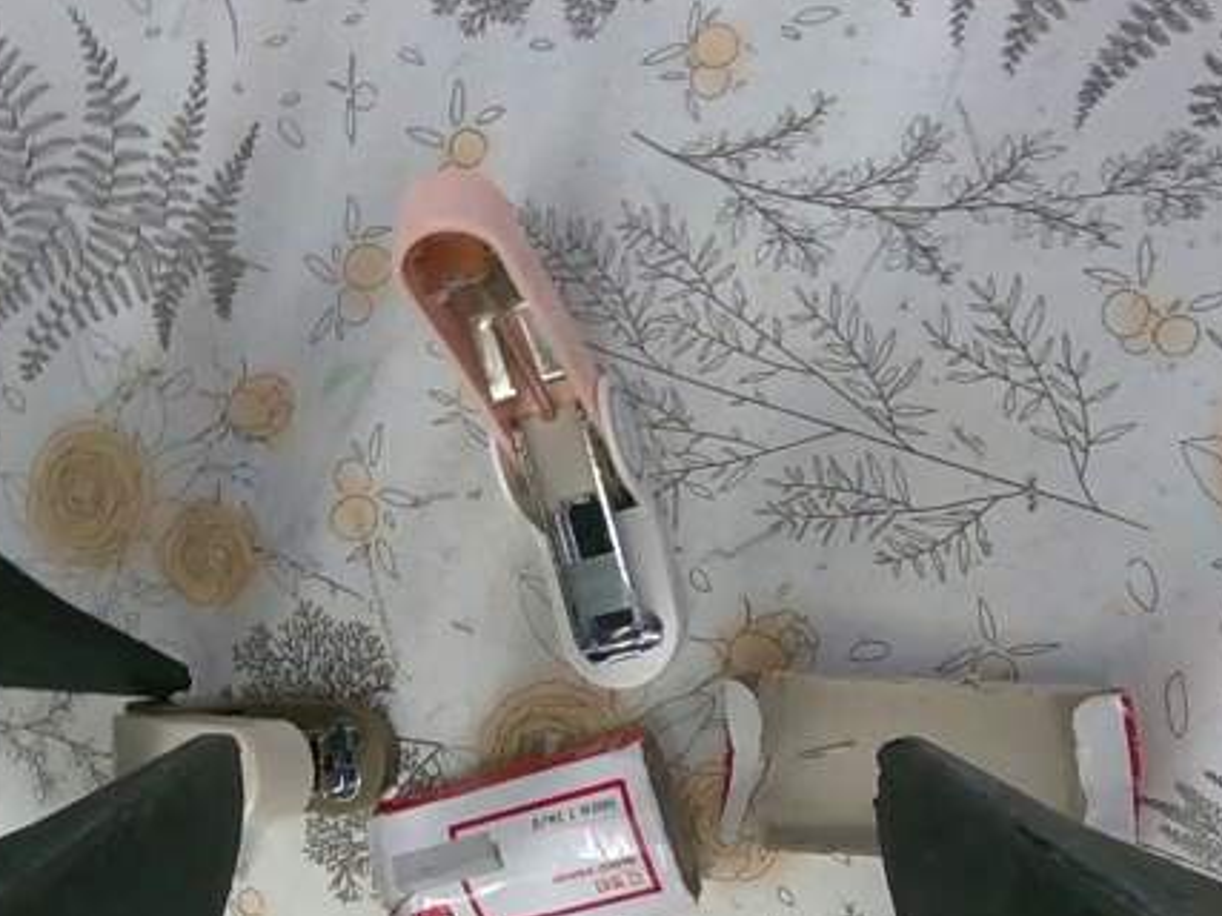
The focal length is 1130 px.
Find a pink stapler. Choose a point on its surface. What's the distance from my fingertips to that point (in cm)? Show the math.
Where the fingertips would meet: at (557, 768), depth ≈ 14.9 cm
Pink stapler: at (479, 284), depth ≈ 20.1 cm
Ahead = object depth − fingertip depth = 20.1 − 14.9 = 5.2 cm
Right of the fingertips ≈ -1.4 cm
Down from the fingertips ≈ -8.0 cm
Distance = √(ahead² + right² + down²) = √(5.2² + (-1.4)² + (-8.0)²) = 9.6 cm
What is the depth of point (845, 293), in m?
0.239
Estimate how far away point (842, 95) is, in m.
0.238
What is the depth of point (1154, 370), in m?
0.221
